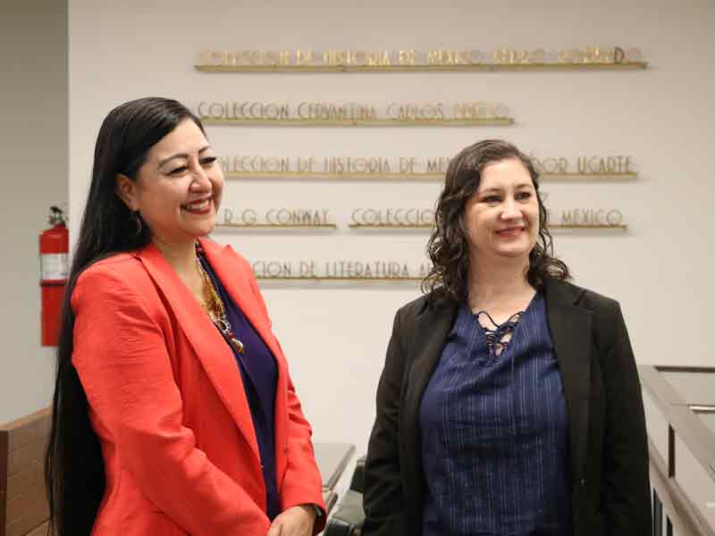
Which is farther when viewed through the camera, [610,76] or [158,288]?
[610,76]

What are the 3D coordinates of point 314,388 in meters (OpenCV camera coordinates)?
(-0.25, 0.68, 5.16)

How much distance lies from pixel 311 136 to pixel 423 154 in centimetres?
63

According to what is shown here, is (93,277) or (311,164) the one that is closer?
(93,277)

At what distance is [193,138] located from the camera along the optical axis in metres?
1.86

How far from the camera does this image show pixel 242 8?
5.09m

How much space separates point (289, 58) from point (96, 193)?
3.39 meters

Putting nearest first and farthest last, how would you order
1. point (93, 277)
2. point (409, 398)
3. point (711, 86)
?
point (93, 277) → point (409, 398) → point (711, 86)

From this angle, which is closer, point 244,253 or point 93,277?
point 93,277

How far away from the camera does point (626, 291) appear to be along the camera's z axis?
4.96 metres

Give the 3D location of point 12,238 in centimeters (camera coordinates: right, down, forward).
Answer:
(-226, -20, 598)

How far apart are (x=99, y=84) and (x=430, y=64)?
6.11 feet

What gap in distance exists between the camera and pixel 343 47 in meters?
5.05

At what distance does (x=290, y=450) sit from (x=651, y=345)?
11.2 feet

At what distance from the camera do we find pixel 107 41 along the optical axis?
16.8ft

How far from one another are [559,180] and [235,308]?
329 cm

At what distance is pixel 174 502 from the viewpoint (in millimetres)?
1744

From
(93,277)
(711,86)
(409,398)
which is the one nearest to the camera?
(93,277)

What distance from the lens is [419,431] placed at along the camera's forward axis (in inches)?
80.6

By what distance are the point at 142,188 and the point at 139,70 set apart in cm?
353

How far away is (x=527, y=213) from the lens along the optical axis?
6.83 ft

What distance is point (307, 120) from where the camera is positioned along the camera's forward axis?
5.06 m

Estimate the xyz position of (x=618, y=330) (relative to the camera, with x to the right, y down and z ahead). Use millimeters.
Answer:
(580, 140, 2026)
